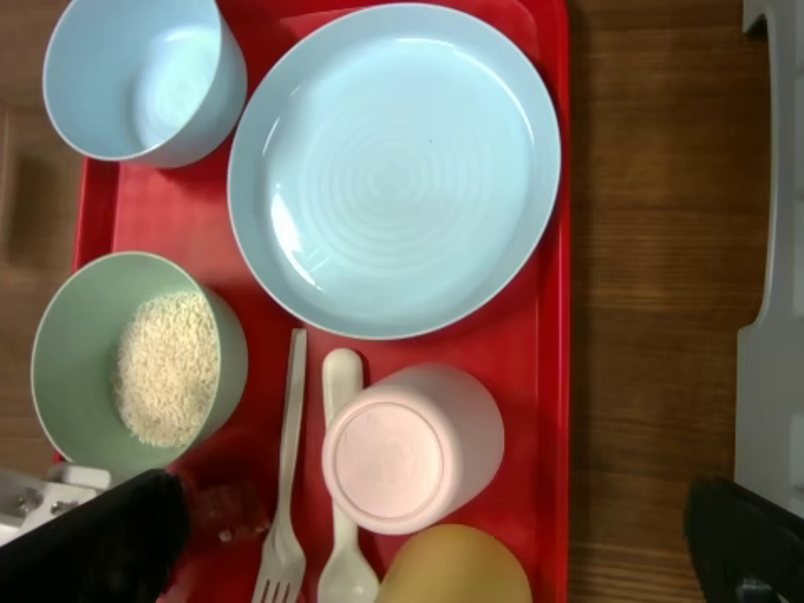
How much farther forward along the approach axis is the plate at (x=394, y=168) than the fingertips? 9.5 inches
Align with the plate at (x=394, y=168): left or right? Left
